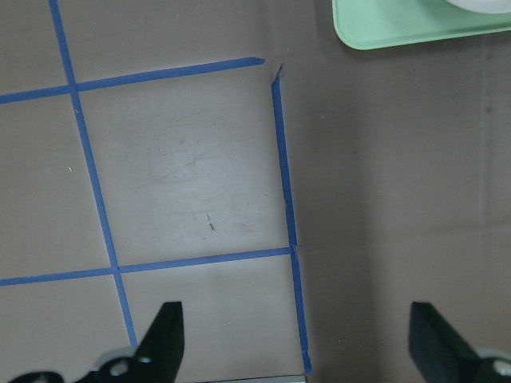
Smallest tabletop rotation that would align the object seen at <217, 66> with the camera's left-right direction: 8°
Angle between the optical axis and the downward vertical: 14°
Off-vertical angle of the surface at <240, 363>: 90°
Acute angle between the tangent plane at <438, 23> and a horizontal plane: 0°
